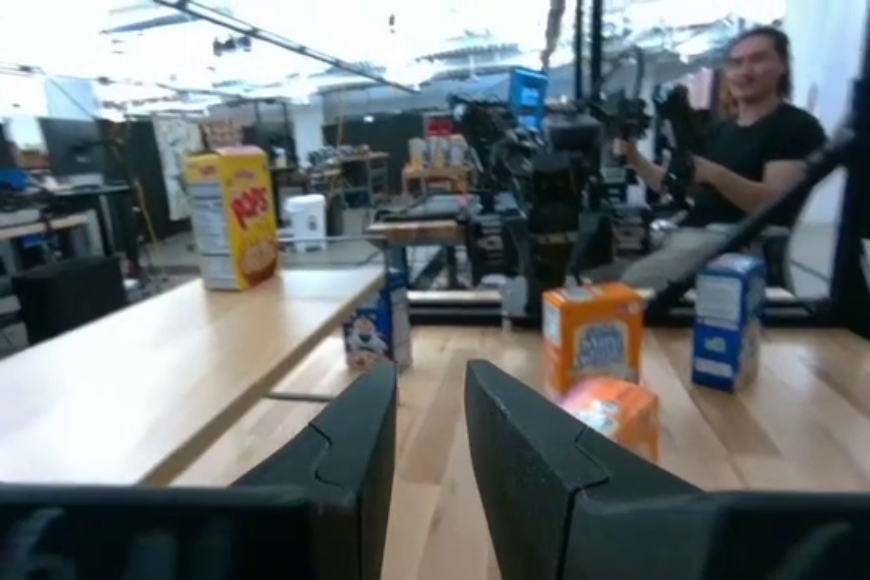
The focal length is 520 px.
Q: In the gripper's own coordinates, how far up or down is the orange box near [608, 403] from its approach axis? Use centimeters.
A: Just 9.1 centimeters down.
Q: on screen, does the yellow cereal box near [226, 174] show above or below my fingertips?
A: In the frame, the yellow cereal box near [226, 174] is above the fingertips.
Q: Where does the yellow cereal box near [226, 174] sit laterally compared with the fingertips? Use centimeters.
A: Something like 15.2 centimeters to the left.
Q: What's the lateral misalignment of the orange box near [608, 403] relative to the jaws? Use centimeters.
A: Approximately 10.4 centimeters to the right.
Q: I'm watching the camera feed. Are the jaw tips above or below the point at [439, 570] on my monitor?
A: In the camera image, the jaw tips are above the point at [439, 570].
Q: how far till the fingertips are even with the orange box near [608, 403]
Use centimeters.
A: The orange box near [608, 403]: 14.0 centimeters.
